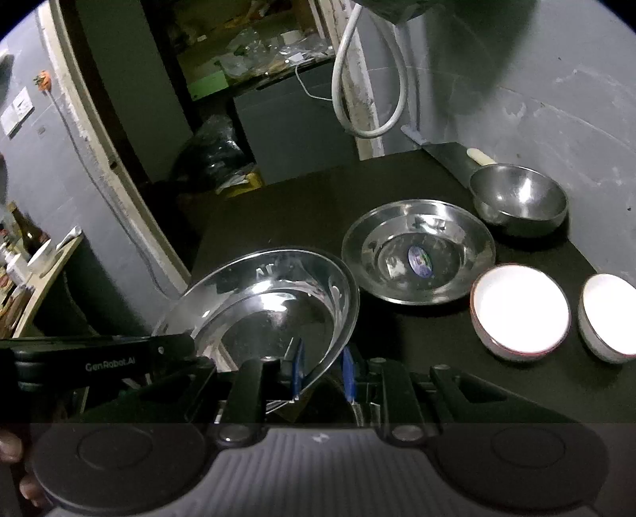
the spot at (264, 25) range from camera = 1340 mm
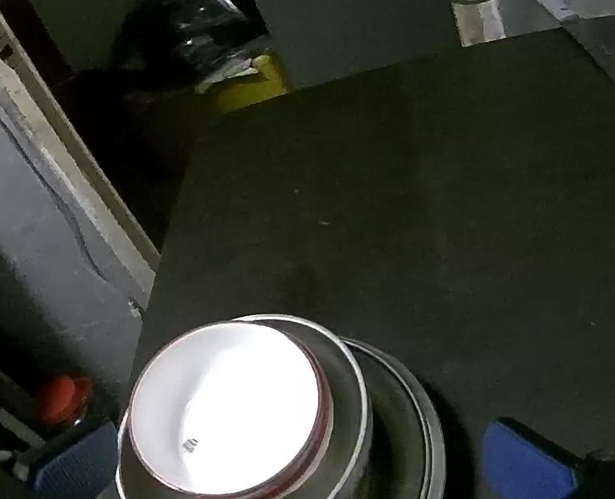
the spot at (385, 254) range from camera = 397 mm
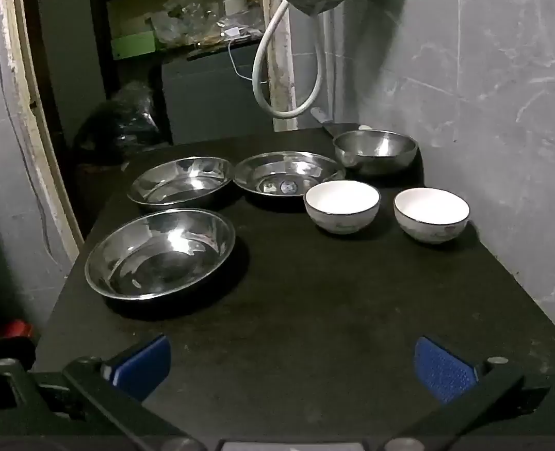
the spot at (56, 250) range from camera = 1136 mm
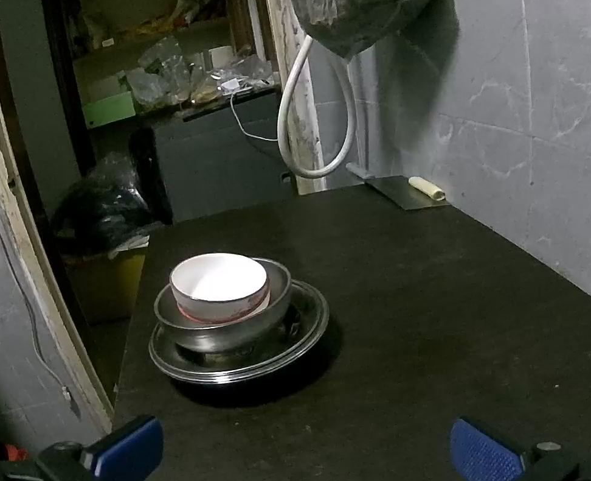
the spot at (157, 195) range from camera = 1982 mm
